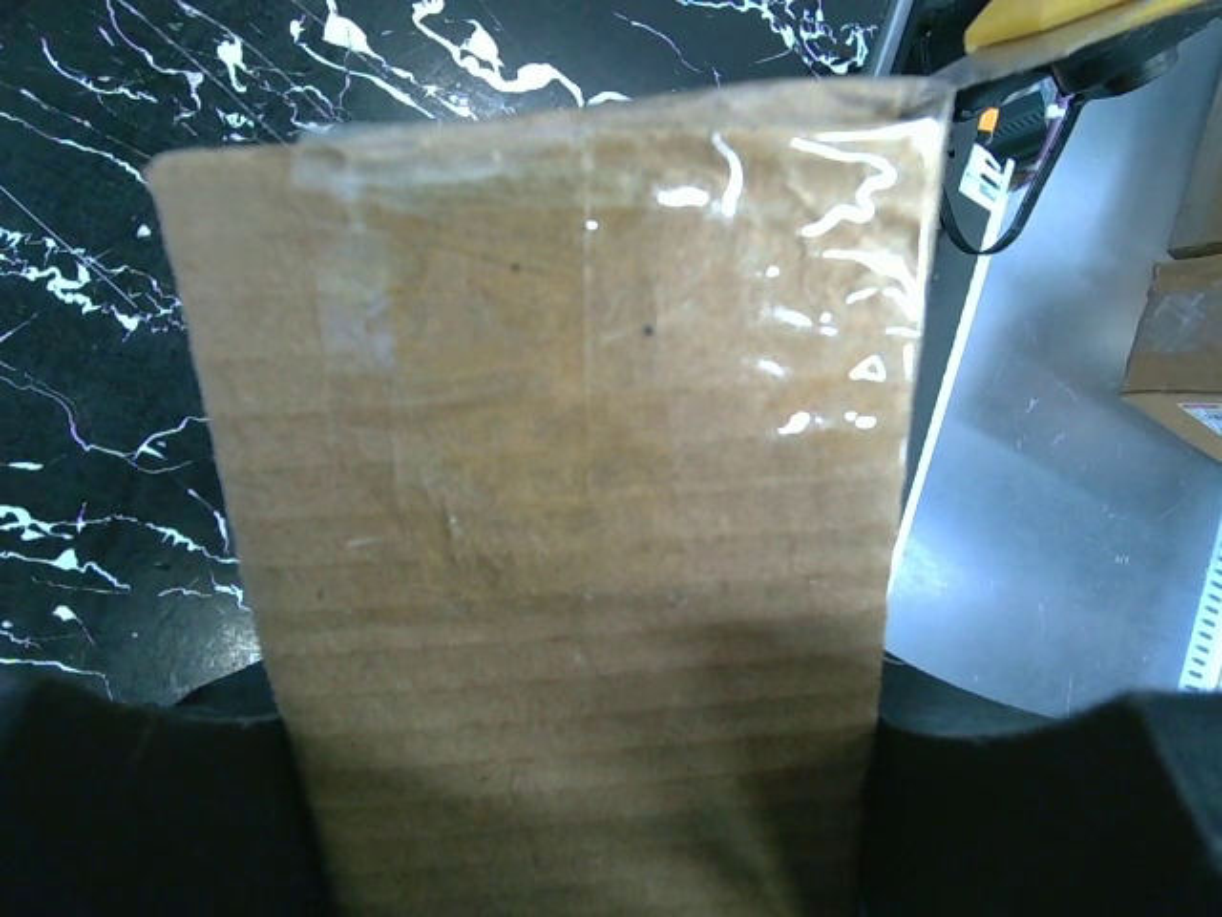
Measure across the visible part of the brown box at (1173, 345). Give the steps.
Real span ~ 12.6 cm
Edges: (1173, 262), (1173, 430)
Span in pixels = 430 - 262 = 168 px
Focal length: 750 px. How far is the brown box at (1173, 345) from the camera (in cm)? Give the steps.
Depth = focal length * real span / span in pixels = 750 * 12.6 / 168 = 56.2 cm
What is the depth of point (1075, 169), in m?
0.521
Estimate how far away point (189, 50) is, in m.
0.302
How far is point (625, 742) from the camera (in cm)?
6.3
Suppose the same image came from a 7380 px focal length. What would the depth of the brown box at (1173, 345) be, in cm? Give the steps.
Depth = focal length * real span / span in pixels = 7380 * 12.6 / 168 = 553.5 cm
